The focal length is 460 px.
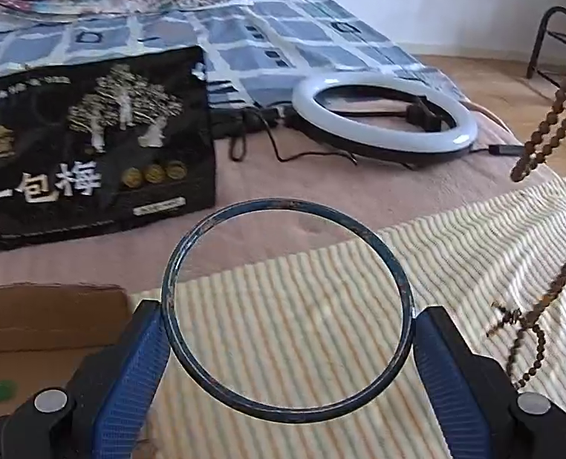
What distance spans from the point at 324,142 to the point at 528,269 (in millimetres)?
278

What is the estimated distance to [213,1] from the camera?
1.030m

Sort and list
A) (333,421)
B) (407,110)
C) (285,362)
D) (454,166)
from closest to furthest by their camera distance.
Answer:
(333,421) → (285,362) → (454,166) → (407,110)

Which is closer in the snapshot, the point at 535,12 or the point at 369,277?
the point at 369,277

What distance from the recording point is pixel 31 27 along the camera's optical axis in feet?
2.916

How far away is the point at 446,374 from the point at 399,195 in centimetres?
39.9

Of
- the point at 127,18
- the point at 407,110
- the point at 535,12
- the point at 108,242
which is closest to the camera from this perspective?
the point at 108,242

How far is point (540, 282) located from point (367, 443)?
0.239m

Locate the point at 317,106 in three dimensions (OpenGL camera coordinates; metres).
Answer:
(0.042, 0.150, -0.543)

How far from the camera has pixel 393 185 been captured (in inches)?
19.19

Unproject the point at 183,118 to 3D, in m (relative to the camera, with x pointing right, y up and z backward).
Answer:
(-0.086, 0.096, -0.382)

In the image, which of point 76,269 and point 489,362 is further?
point 76,269

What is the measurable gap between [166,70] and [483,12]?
193.9 centimetres

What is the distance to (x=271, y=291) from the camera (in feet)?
1.175

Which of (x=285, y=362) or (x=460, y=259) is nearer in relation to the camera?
(x=285, y=362)

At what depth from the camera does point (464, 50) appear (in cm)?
189.6

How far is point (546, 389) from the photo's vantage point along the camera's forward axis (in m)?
0.297

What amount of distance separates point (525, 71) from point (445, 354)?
7.354ft

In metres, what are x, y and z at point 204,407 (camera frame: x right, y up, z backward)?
(-0.050, -0.116, -0.278)

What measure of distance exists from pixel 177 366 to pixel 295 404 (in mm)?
84

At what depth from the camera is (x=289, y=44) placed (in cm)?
85.0

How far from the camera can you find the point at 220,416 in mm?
274

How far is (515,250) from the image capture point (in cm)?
40.9
